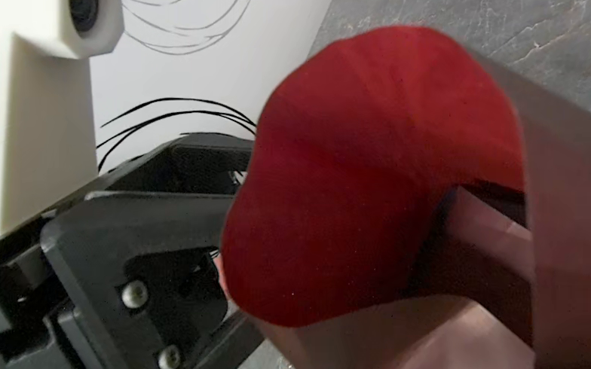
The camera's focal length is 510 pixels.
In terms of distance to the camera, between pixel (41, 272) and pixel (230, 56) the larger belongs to pixel (230, 56).
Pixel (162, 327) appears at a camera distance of 166 mm.
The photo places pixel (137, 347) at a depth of 162 mm.
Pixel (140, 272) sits 164 mm from the camera.
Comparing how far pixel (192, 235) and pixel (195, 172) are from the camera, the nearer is pixel (192, 235).
